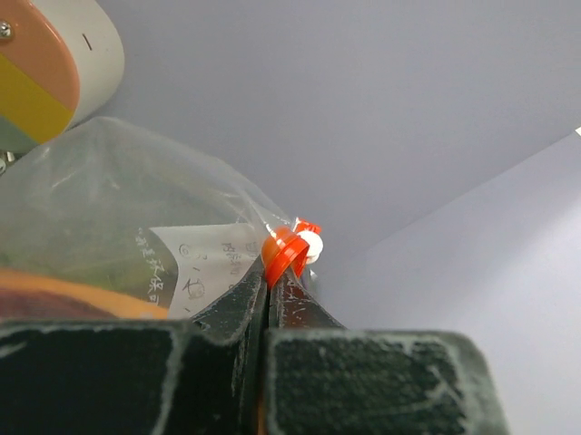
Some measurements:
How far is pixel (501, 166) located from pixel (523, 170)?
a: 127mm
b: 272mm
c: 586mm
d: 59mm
d: 59mm
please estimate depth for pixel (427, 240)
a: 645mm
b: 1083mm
b: 1083mm
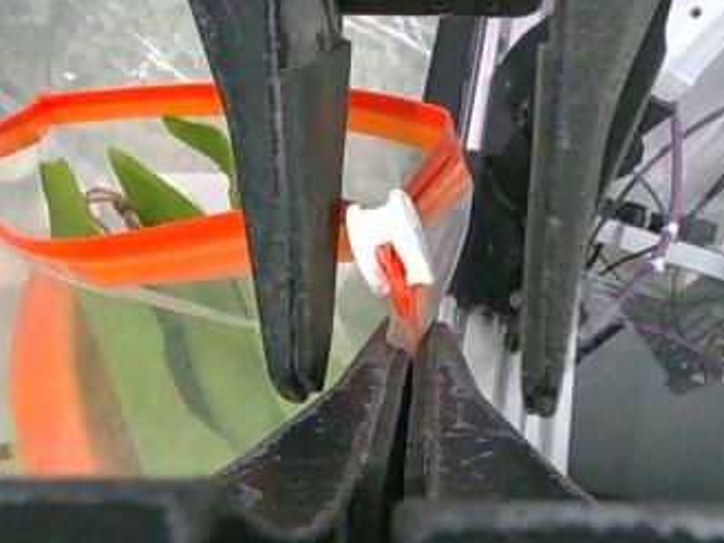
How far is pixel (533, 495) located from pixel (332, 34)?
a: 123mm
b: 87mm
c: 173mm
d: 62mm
b: 87mm
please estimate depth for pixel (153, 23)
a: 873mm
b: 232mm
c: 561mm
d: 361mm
c: 561mm
